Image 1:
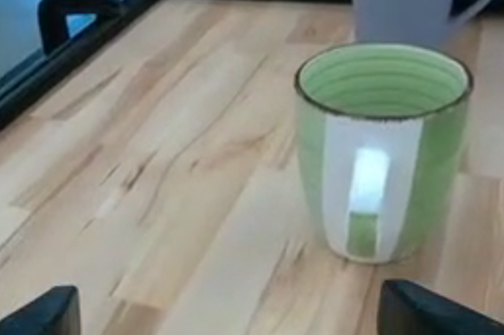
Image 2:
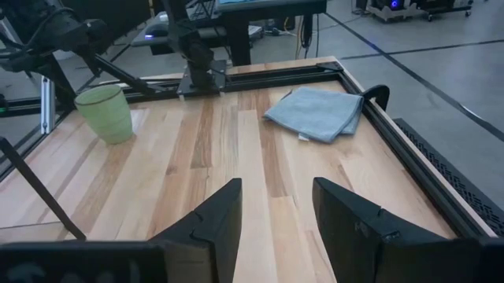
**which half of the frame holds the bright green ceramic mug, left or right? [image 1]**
Right

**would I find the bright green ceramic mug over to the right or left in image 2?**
Left

